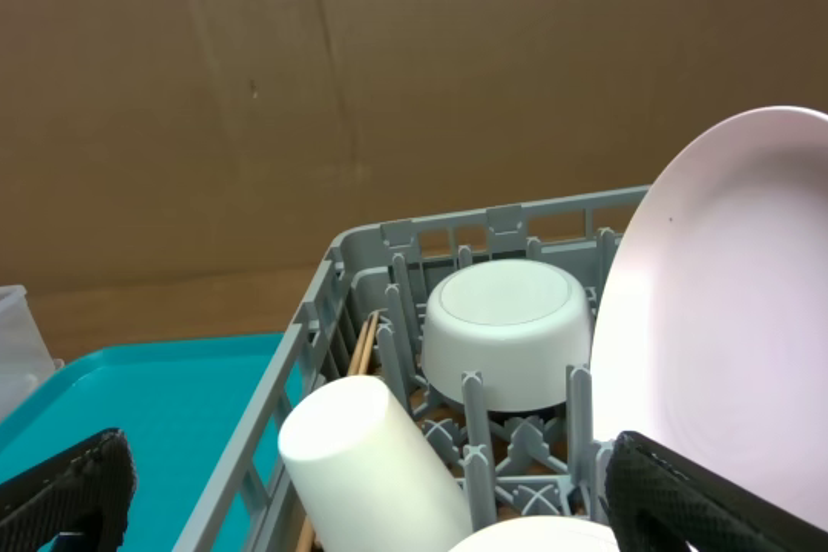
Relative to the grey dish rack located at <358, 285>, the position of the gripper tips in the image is lower.
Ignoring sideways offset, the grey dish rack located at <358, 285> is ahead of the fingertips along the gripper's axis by 34.2 cm.
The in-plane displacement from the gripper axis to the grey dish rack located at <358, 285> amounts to 1.2 cm to the left and 13.0 cm down.
